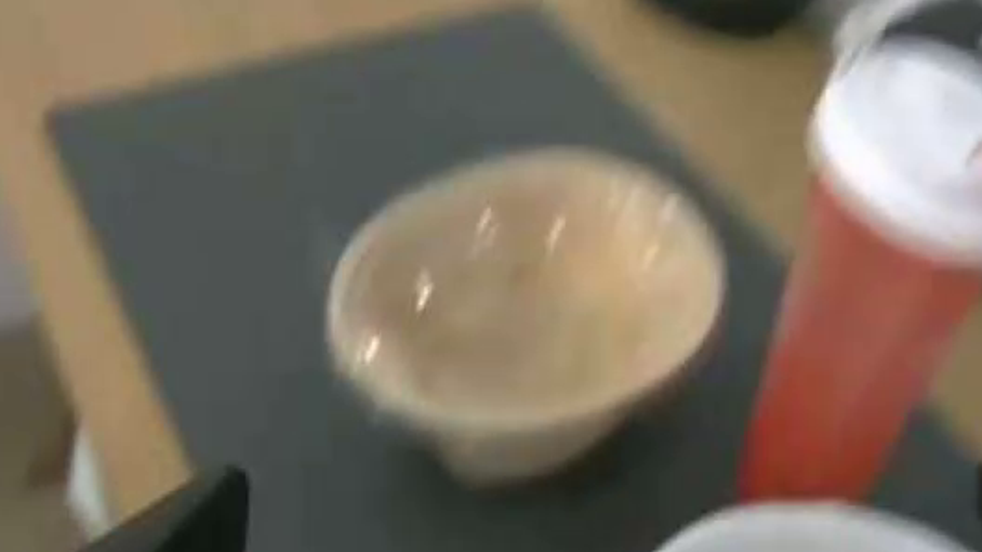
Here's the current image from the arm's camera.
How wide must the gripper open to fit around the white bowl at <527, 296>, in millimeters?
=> Roughly 151 mm
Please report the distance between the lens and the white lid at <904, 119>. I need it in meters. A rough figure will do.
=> Roughly 0.35 m
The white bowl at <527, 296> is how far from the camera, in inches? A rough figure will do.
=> Roughly 20 in
